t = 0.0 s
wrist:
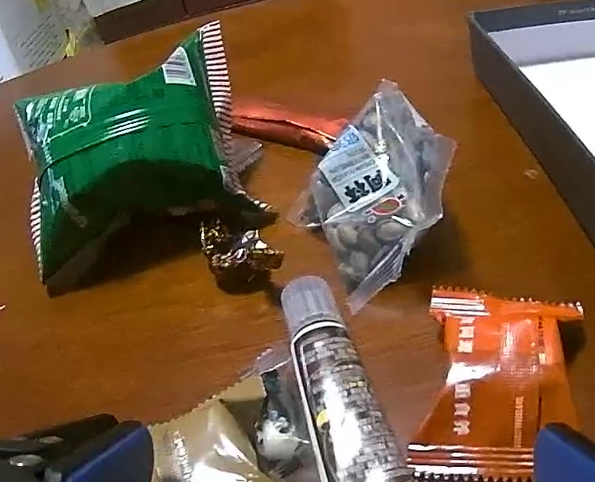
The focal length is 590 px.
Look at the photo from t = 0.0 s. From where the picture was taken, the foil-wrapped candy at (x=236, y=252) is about 258 millimeters away.
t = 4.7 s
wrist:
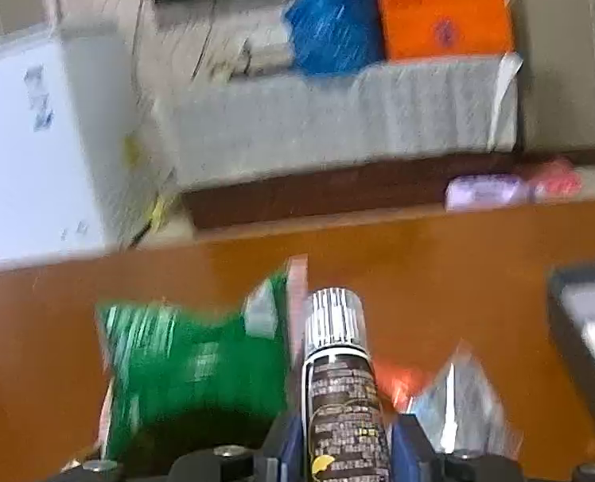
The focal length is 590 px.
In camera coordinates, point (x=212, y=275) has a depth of 590 millimeters.
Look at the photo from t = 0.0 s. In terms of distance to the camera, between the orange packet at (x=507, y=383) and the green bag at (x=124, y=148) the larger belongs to the green bag.
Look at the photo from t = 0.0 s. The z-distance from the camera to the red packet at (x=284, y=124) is 345 millimeters.
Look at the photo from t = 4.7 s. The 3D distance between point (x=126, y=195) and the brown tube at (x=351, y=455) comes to 2331 millimeters.
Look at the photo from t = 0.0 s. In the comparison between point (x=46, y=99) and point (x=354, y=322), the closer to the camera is point (x=354, y=322).
